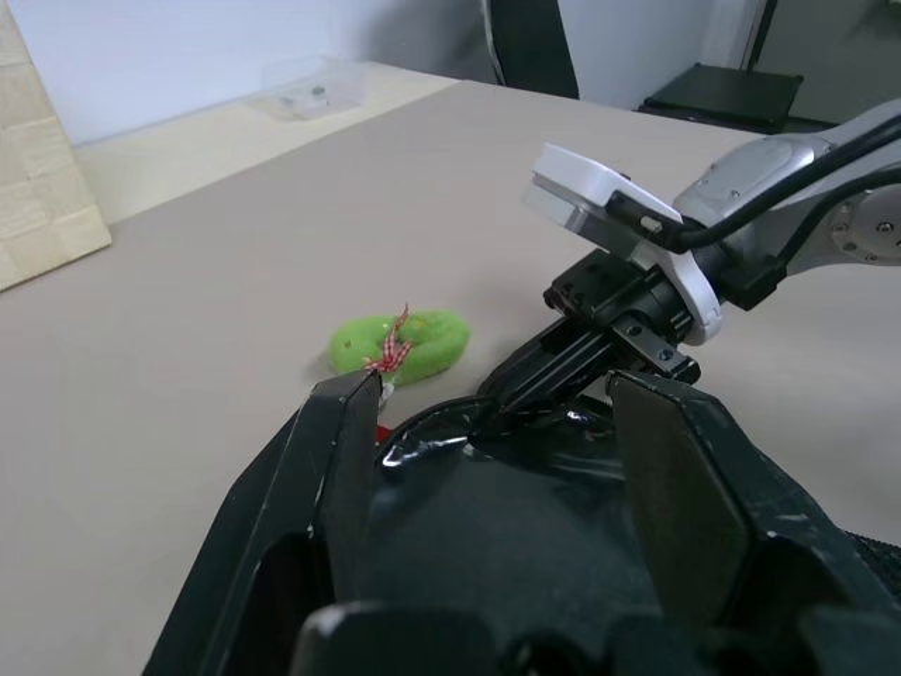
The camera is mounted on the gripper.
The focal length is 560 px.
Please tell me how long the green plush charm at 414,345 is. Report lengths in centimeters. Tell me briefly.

I'd put the green plush charm at 414,345 at 7.8 centimeters.

